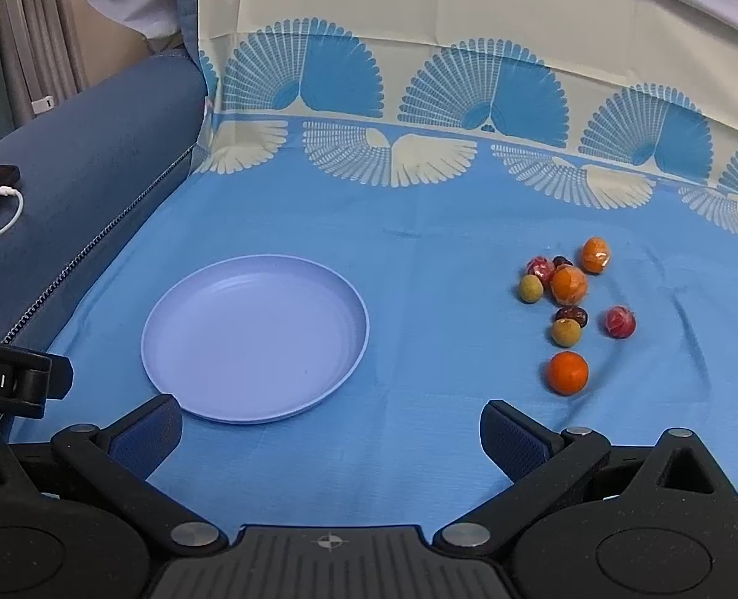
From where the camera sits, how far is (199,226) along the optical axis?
545mm

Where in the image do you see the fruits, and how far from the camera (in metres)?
(569, 287), 0.428 metres

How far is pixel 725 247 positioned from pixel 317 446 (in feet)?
2.03

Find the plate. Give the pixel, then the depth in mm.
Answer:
(336,367), 374 mm

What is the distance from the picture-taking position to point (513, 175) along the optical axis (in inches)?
25.06

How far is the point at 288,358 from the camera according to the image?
1.266ft

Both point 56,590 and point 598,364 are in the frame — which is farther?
point 598,364

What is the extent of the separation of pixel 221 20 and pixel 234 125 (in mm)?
190

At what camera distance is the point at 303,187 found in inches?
24.23

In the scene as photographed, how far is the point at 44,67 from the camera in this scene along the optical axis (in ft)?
2.48

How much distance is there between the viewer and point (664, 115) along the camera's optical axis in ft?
2.02

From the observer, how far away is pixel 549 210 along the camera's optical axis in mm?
574

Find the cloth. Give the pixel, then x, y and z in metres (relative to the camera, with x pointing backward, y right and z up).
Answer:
(396, 262), at (-0.496, 0.030, 0.039)

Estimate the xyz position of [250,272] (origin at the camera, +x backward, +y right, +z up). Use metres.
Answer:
(-0.454, -0.120, 0.027)

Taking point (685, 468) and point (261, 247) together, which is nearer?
point (685, 468)

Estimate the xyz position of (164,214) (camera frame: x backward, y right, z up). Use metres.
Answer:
(-0.541, -0.260, 0.109)

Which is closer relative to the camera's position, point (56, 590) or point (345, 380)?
point (56, 590)

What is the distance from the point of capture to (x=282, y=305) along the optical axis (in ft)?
1.42

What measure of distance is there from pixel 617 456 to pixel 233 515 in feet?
0.89

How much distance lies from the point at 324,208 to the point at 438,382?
29.6 cm
